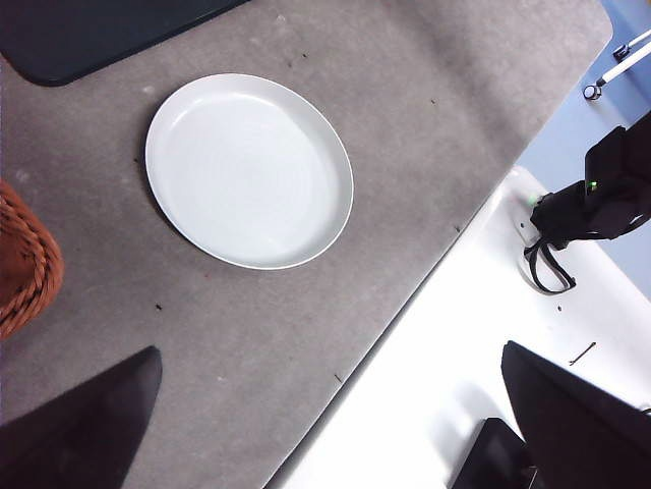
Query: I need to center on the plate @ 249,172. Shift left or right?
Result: Left
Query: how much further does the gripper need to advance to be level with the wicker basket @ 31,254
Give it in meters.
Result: 0.150 m
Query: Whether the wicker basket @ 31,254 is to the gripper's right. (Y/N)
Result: N
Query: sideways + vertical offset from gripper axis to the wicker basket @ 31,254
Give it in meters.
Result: Left: 0.180 m and down: 0.030 m
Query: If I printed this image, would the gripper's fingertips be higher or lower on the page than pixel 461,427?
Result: Higher
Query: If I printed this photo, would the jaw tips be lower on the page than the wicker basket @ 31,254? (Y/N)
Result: Y
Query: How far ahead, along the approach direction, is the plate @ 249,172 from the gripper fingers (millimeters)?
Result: 311 mm
